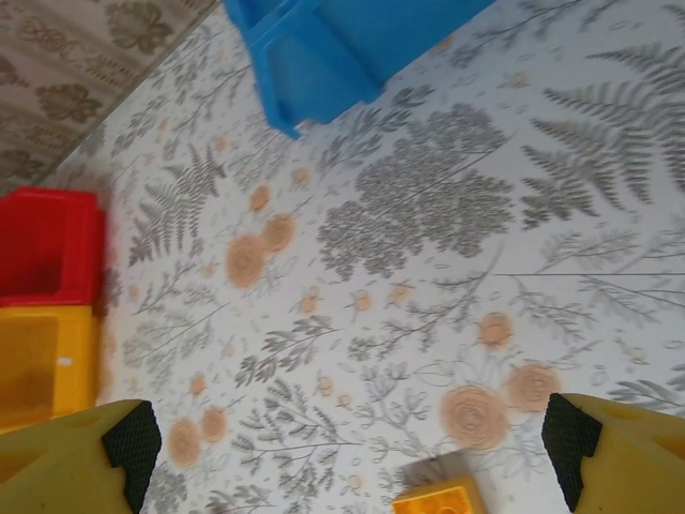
Input: What's the depth of the blue bin @ 333,48 in this frame? A rough figure will do.
Output: 26 cm
Input: How far from the camera would you say the spot at pixel 473,374 is? A rough figure will do.
Output: 26 cm
Input: Where along the depth axis is the spot at pixel 459,272, counting from the camera? A rough figure will do.
Output: 27 cm
Input: Please tell me the depth of the red bin @ 43,246 as seen from the camera. A rough figure will do.
Output: 49 cm
